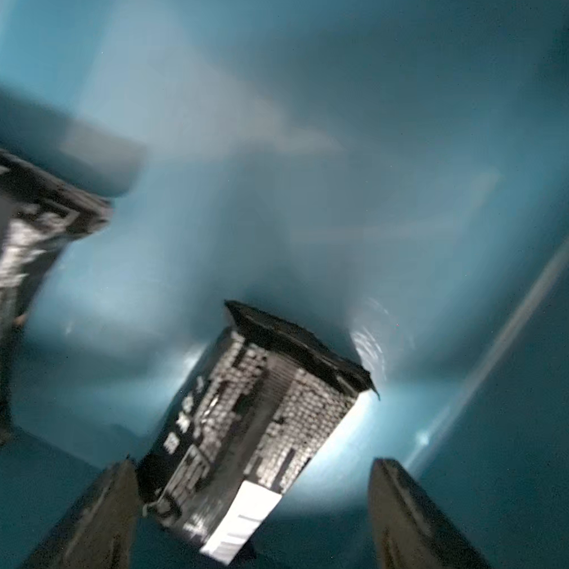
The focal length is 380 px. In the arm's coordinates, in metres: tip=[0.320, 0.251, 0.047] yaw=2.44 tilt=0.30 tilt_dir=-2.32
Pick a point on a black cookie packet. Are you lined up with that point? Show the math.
Black cookie packet: at (247, 404)
Spot straight below the gripper: (260, 445)
Gap right in the image ≈ -0.004 m
Gap up in the image ≈ 0.011 m
Image right, in the arm's axes = (cos(yaw), sin(yaw)) = (cos(2.44), sin(2.44)) = (-0.764, 0.645)
Image up, in the arm's axes = (-sin(yaw), cos(yaw)) = (-0.645, -0.764)
Move = gap right × image right + gap up × image up = -0.004 × (-0.764, 0.645) + 0.011 × (-0.645, -0.764) = (-0.004, -0.011) m
Goal = tip + move = (0.320, 0.251) + (-0.004, -0.011) = (0.316, 0.240) m
Distance to move = √((-0.004)² + (-0.011)²) = 0.012 m
Lined up (within 0.02 m)? 0.012 < 0.02, so yes
